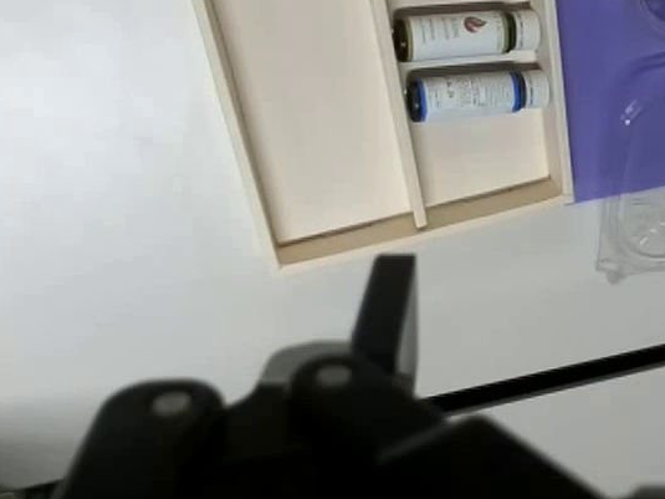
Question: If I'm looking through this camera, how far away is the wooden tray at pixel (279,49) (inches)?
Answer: I'd say 19.0 inches.

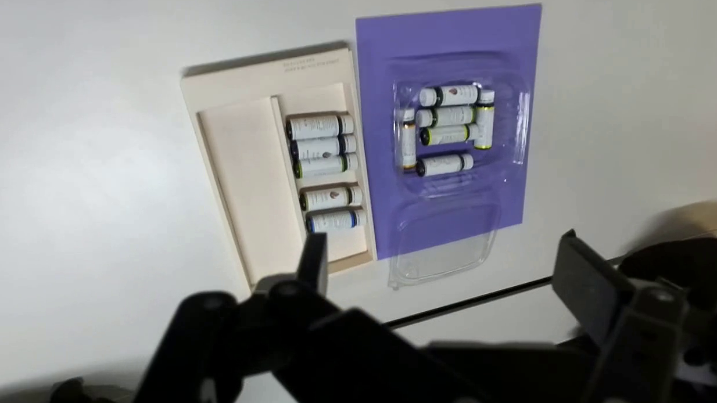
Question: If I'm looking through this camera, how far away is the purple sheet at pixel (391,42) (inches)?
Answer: I'd say 20.1 inches.

